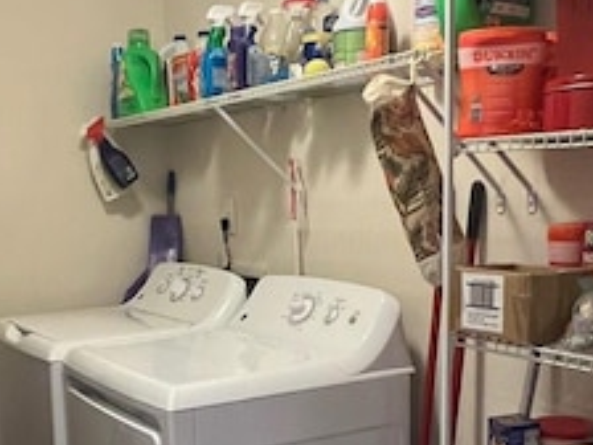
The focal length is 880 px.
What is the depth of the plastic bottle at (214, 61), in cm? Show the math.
Edge pixels: (215, 24), (211, 98)
True span ≈ 21.0 cm
Span in pixels = √((215 - 211)² + (98 - 24)²) = 74 px
Depth = focal length · true span / span in pixels = 880 · 21.0 / 74 = 249.7 cm
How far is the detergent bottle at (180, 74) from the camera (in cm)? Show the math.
Edge pixels: (180, 34), (185, 104)
True span ≈ 21.7 cm
Span in pixels = √((185 - 180)² + (104 - 34)²) = 70 px
Depth = focal length · true span / span in pixels = 880 · 21.7 / 70 = 272.8 cm
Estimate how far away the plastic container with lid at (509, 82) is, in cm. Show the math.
Edge pixels: (503, 27), (503, 136)
True span ≈ 19.7 cm
Span in pixels = 136 - 27 = 109 px
Depth = focal length · true span / span in pixels = 880 · 19.7 / 109 = 159.0 cm
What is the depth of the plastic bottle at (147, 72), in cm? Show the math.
Edge pixels: (137, 28), (147, 113)
True span ≈ 28.7 cm
Span in pixels = √((147 - 137)² + (113 - 28)²) = 86 px
Depth = focal length · true span / span in pixels = 880 · 28.7 / 86 = 293.7 cm
